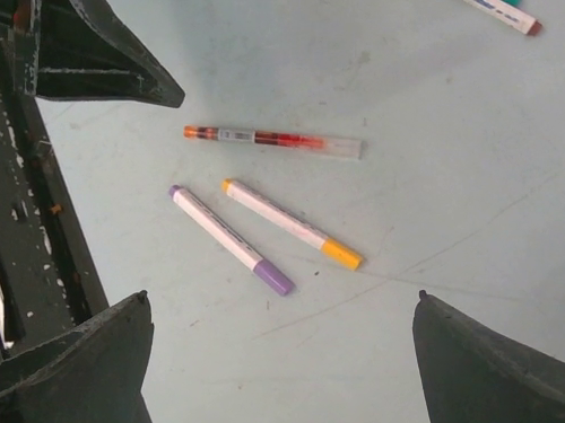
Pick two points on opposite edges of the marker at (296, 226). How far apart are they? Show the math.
True span ≈ 12.1 cm
Edges: (224, 183), (359, 264)
Span in pixels = √((359 − 224)² + (264 − 183)²) = 157 px
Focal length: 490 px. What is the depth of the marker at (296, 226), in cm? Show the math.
Depth = focal length × true span / span in pixels = 490 × 12.1 / 157 = 37.8 cm
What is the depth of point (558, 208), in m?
0.369
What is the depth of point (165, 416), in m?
0.362
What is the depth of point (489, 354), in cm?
9.5
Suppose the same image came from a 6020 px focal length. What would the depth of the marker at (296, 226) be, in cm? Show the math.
Depth = focal length × true span / span in pixels = 6020 × 12.1 / 157 = 464.0 cm
